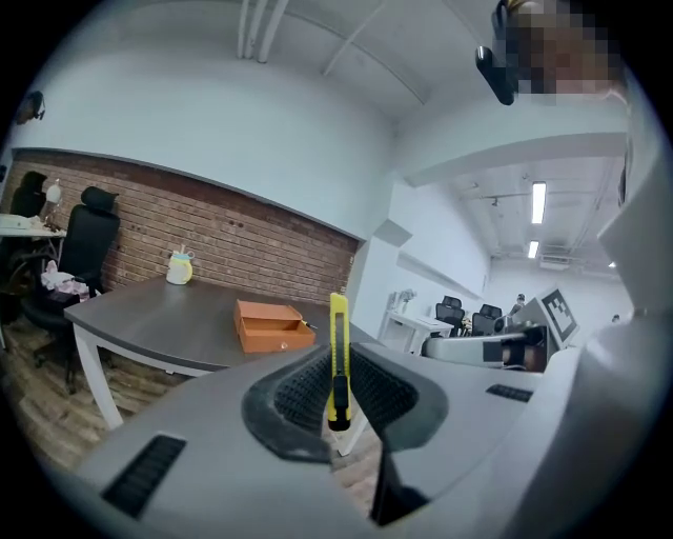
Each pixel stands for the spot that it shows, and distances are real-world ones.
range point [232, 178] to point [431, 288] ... 2.92 meters
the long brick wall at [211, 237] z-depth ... 0.96 meters
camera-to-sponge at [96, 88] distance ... no sponge in this image
